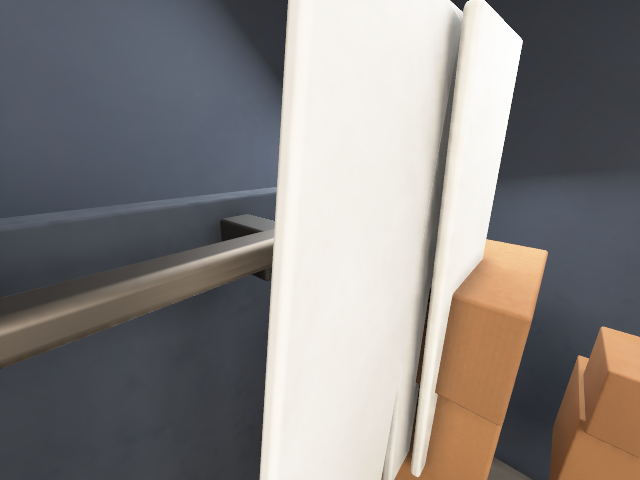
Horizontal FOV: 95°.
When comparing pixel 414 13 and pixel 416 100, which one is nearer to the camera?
pixel 414 13

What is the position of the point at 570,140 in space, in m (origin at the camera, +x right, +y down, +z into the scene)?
(0.988, -0.392, 1.149)

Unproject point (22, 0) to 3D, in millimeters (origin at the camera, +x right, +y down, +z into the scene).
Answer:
(-640, -515, 627)

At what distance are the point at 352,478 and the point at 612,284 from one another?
1.36 metres

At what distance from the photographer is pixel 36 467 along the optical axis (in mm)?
374

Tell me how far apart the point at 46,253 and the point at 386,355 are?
17.52 inches

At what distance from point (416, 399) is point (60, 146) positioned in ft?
3.39

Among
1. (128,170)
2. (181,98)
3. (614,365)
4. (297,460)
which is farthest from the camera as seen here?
(181,98)

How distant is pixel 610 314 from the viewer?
3.894 ft

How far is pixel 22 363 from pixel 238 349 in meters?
0.33

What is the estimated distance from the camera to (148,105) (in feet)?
2.78

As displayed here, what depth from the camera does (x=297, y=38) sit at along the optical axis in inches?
7.30

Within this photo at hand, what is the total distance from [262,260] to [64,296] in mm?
192

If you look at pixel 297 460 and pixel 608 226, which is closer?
pixel 297 460

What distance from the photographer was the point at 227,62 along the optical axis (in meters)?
1.00

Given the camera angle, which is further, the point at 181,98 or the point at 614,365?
the point at 181,98

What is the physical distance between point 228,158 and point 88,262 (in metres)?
0.79

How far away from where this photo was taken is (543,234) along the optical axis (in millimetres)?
1270

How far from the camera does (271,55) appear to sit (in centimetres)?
113.2

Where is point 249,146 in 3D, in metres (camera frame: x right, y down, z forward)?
(-0.276, -0.366, 1.142)

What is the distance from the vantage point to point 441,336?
1.673 feet

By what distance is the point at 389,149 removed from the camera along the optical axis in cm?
29.6

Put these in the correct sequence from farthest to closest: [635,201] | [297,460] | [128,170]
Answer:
[635,201], [128,170], [297,460]
